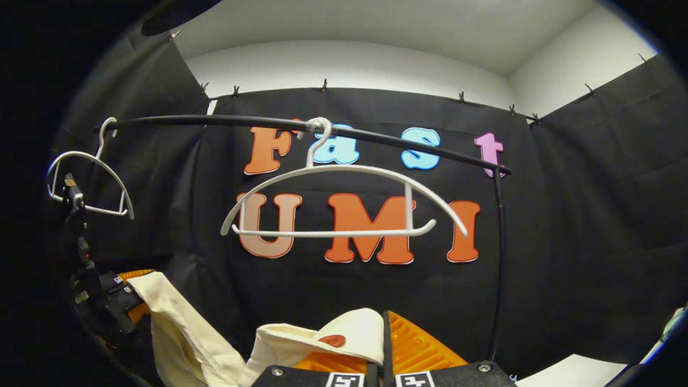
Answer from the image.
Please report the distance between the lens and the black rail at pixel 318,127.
353 mm
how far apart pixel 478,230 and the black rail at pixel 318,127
973 mm
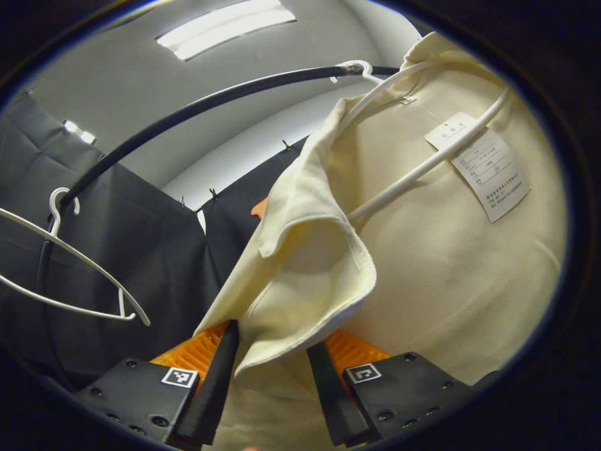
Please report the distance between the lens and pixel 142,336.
395 mm
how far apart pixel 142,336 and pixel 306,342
682 mm
